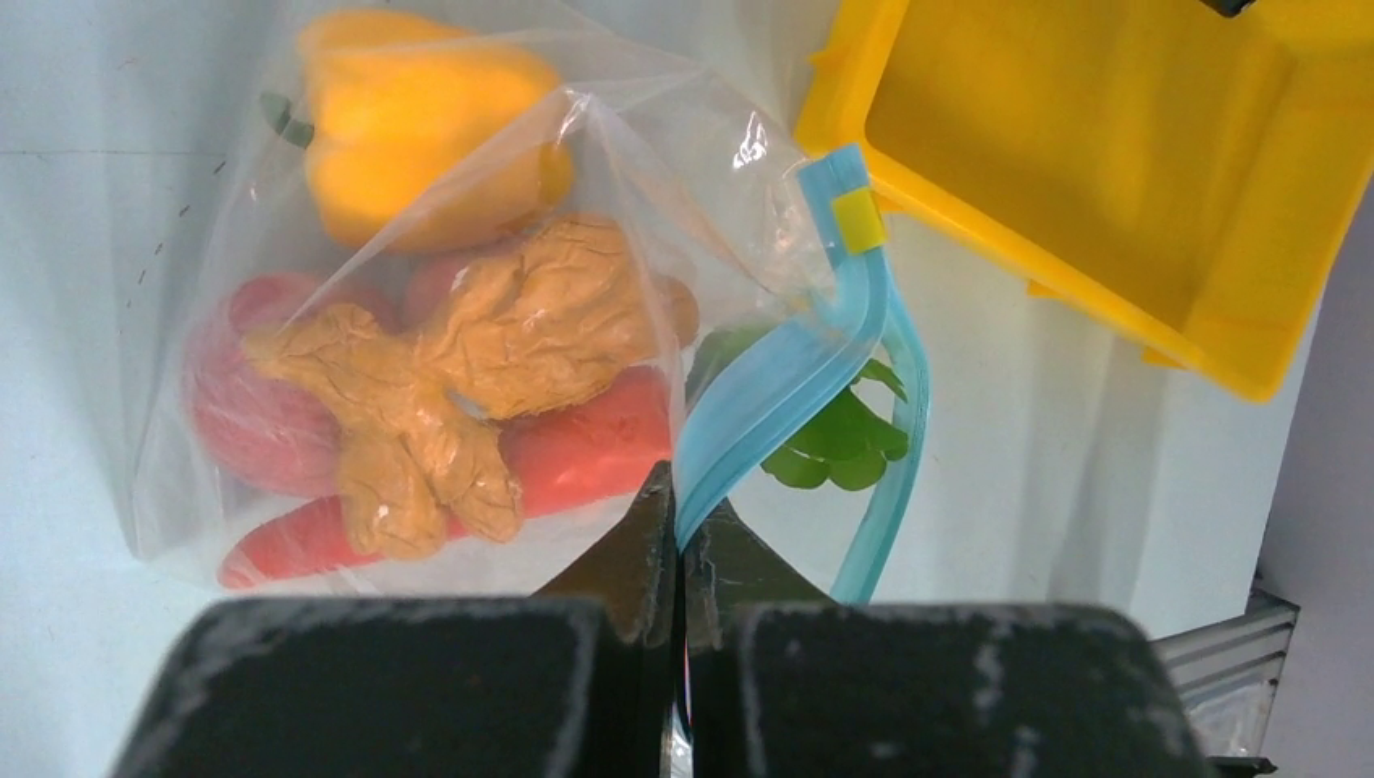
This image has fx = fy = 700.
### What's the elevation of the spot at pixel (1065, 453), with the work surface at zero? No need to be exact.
0 in.

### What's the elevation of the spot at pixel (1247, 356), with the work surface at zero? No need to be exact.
2 in.

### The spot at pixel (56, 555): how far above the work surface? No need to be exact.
0 in.

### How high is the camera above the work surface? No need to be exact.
12 in.

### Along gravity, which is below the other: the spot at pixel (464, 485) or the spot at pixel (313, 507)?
The spot at pixel (313, 507).

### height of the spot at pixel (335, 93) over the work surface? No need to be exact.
2 in.

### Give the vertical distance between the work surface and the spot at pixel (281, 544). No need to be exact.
1 in.

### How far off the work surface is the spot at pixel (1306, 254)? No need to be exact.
2 in.

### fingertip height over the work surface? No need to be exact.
6 in.

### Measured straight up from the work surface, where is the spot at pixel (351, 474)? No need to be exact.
3 in.

